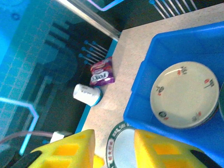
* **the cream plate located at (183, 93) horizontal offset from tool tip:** right: 16.1 cm
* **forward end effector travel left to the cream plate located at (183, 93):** 20.5 cm
